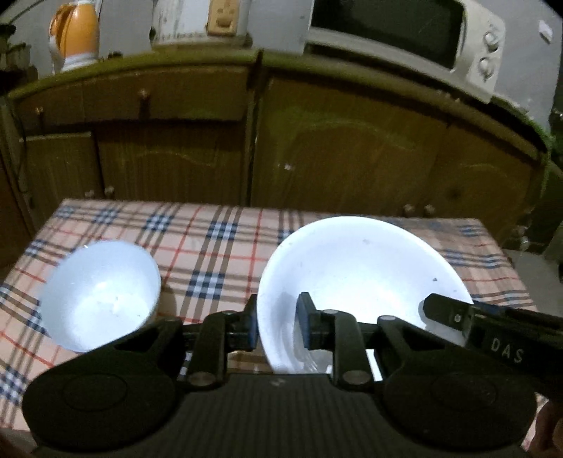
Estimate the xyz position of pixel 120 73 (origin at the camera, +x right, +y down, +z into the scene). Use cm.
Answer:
(-32.3, -33.7, 37.4)

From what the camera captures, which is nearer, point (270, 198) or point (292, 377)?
point (292, 377)

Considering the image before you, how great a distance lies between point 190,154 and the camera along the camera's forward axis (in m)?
0.51

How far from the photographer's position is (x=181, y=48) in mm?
471

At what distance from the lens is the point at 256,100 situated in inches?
17.07

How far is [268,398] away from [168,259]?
11.98 inches

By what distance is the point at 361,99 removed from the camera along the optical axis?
41.8cm

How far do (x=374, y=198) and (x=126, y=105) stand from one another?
1.845 feet

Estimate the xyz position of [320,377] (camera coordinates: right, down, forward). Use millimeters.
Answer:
(10, 35, 60)

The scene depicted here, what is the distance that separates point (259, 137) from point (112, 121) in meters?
0.34

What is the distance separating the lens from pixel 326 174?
0.52m

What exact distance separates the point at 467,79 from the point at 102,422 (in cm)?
71.9

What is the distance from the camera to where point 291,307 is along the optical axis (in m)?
0.16

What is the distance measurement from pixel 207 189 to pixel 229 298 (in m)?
0.34

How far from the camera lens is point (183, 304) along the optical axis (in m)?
0.27

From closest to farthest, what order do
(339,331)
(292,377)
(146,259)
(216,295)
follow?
(292,377)
(339,331)
(146,259)
(216,295)

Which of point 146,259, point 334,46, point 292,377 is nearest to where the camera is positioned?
point 292,377

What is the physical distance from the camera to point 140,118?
431 mm

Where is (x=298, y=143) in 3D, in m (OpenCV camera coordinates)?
(0.034, -0.187, 0.483)

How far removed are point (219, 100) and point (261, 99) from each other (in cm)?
7.7

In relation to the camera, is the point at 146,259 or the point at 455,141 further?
the point at 455,141

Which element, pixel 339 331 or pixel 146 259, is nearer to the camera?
pixel 339 331

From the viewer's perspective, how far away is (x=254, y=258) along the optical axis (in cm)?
34.2
